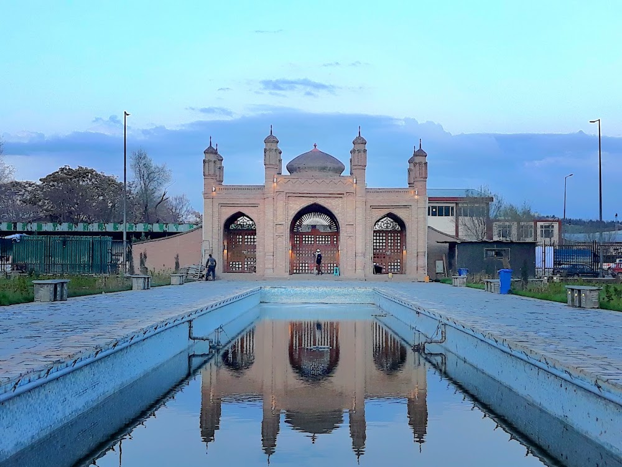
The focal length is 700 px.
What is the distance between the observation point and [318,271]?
33.6 metres

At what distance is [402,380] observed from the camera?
10.2m

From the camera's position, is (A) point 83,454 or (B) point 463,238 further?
(B) point 463,238

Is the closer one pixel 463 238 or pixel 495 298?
pixel 495 298

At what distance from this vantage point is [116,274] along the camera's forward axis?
26484 millimetres

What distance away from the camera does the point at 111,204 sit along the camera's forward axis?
52.9 metres

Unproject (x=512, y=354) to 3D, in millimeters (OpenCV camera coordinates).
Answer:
(2538, 1521, 8812)

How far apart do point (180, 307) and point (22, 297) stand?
397 cm

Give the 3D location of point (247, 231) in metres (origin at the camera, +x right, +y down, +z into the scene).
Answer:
(-3.10, -0.08, 34.12)

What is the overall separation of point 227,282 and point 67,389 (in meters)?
21.8

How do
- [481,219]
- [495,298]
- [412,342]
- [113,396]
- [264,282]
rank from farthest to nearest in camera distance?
[481,219], [264,282], [495,298], [412,342], [113,396]

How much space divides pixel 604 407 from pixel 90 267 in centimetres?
2520

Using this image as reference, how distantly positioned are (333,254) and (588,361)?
88.8ft

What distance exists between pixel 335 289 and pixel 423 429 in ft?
54.3

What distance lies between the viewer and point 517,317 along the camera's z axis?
1265 centimetres

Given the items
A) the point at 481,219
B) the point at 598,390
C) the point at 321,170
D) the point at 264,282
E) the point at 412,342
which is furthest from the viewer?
the point at 481,219

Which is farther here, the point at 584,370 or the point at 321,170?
the point at 321,170

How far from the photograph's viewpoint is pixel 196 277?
31672 millimetres

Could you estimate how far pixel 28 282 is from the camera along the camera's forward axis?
19016 mm

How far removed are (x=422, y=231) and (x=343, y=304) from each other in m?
9.88

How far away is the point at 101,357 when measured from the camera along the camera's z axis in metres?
8.03

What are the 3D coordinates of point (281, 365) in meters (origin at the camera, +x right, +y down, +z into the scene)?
(-0.48, 2.15, 11.46)
